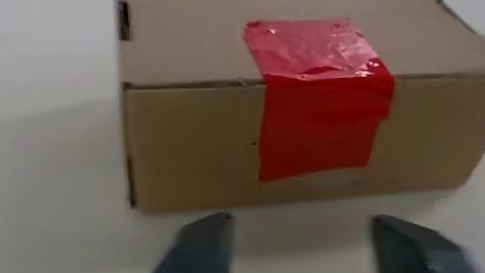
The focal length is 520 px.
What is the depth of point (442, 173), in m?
0.23
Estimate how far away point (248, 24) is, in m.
0.20
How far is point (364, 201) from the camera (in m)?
0.23
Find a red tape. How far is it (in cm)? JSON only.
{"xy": [328, 82], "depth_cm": 17.7}
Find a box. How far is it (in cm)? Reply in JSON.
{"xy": [194, 91], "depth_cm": 16.9}
